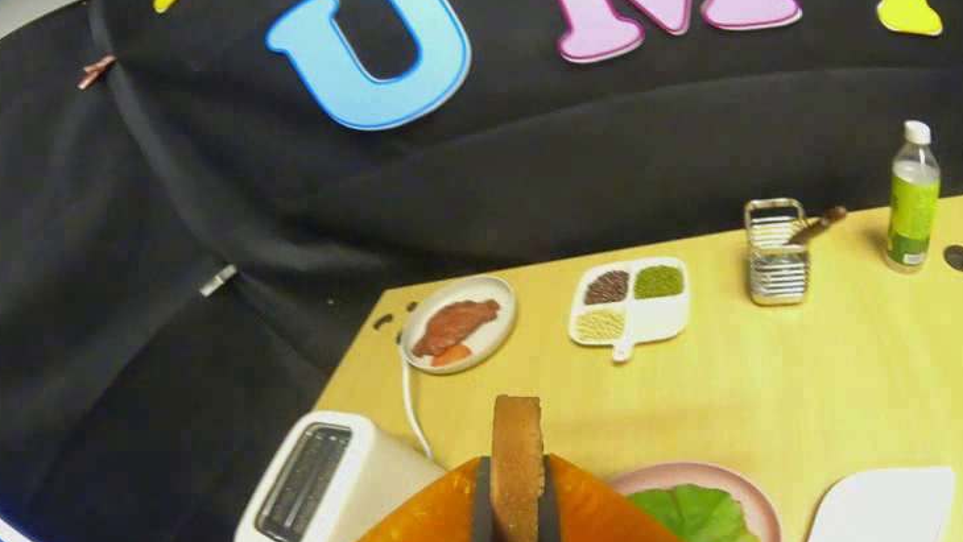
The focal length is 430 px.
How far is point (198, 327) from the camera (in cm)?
81.5
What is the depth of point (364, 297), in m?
1.007
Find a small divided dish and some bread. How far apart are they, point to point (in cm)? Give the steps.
Small divided dish: at (633, 293), depth ≈ 56.9 cm
Bread: at (511, 484), depth ≈ 11.6 cm
Gap across the image ≈ 16.8 cm
Depth gap = 56.9 - 11.6 = 45.3 cm
Straight-line distance = √(gap across the image² + depth gap²) = √(16.8² + 45.3²) = 48.3 cm
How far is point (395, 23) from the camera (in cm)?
49.3
